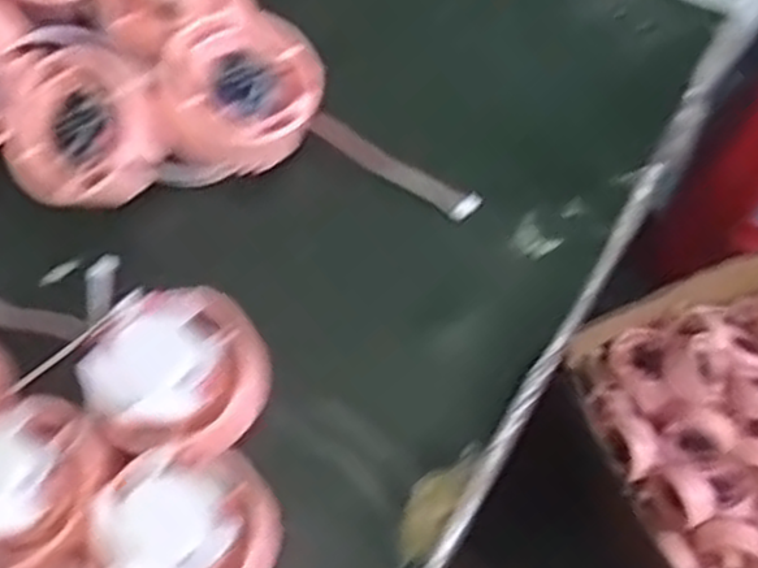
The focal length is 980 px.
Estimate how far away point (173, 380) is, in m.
0.312
